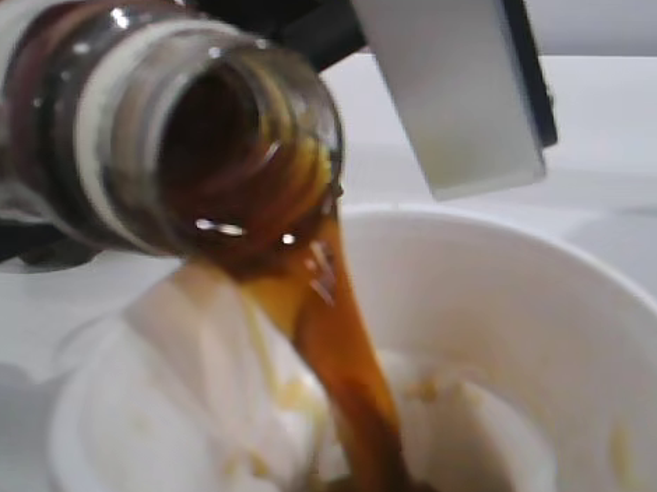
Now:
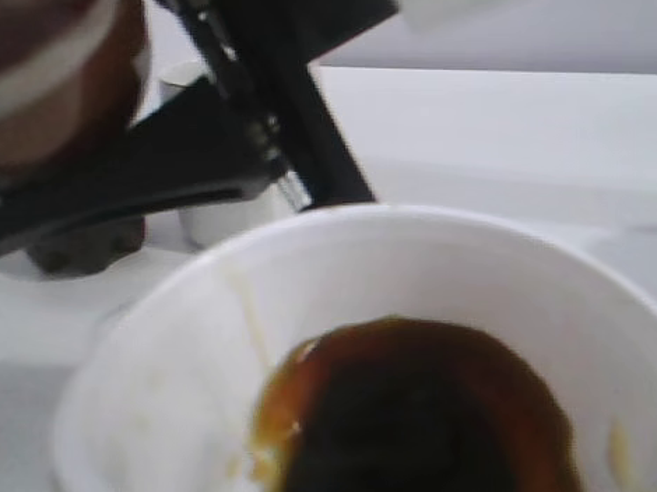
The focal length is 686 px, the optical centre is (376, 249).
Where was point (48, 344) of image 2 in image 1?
[36, 339]
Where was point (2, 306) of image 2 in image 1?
out of view
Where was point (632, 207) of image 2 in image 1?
[626, 190]
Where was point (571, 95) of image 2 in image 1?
[561, 80]
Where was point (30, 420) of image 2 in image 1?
[18, 416]
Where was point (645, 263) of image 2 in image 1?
[641, 245]
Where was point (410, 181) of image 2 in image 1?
[402, 167]
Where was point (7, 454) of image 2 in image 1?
out of view
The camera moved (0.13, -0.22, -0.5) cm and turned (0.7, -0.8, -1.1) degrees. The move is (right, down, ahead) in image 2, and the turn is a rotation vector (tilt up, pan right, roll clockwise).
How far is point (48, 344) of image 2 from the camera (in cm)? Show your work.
In image 1: (36, 339)
Lens distortion: small
With the camera's turn undone = (36, 339) rotated by (-0.7, 0.8, 1.1) degrees = (46, 340)
Disparity in y = 340 - 344 = -4 px, too small to triangulate
Depth ≈ 29.7 cm
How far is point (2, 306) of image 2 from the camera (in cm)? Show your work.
In image 1: out of view, so can't triangulate
Depth ≈ 32.9 cm
